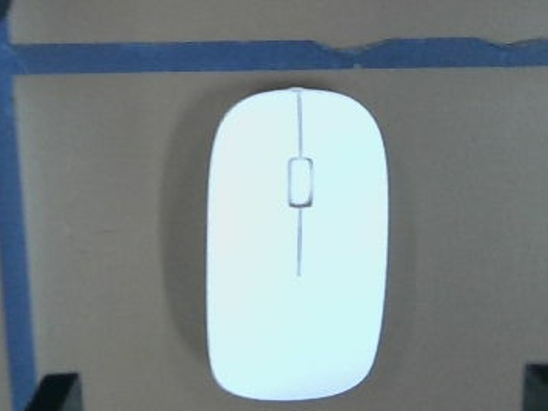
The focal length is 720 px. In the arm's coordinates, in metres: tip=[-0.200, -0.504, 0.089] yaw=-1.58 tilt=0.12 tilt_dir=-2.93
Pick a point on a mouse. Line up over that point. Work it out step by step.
Mouse: at (298, 266)
Spot straight below the gripper: (277, 266)
Gap right in the image ~ 0.006 m
Gap up in the image ~ -0.001 m
Image right, in the arm's axes = (cos(yaw), sin(yaw)) = (cos(-1.58), sin(-1.58)) = (-0.009, -1.000)
Image up, in the arm's axes = (-sin(yaw), cos(yaw)) = (1.000, -0.009)
Move = gap right * image right + gap up * image up = 0.006 * (-0.009, -1.000) + (-0.001) * (1.000, -0.009) = (-0.001, -0.006) m
New position = tip + move = (-0.200, -0.504) + (-0.001, -0.006) = (-0.201, -0.510) m
Length of the move = sqrt((-0.001)**2 + (-0.006)**2) = 0.006 m
Lined up to begin with (within 0.02 m)? 0.006 < 0.02, so yes
